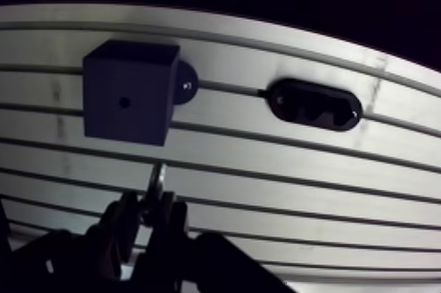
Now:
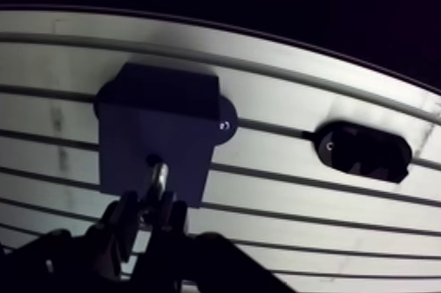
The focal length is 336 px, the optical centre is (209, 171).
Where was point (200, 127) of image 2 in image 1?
[156, 72]
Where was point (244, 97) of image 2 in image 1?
[203, 62]
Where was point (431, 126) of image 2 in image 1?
[378, 81]
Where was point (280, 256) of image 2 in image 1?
[253, 220]
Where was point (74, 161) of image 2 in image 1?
[70, 127]
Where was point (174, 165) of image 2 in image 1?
[140, 106]
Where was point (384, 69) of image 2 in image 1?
[321, 30]
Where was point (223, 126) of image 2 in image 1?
[186, 87]
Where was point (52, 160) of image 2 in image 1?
[52, 128]
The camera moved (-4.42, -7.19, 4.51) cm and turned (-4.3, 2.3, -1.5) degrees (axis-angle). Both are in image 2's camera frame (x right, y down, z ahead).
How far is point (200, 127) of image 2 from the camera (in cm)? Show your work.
In image 1: (156, 72)
Lens distortion: too large to triangulate
Estimated depth ≈ 20.0 cm
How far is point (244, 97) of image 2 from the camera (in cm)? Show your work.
In image 1: (203, 62)
Lens distortion: too large to triangulate
Estimated depth ≈ 26.3 cm
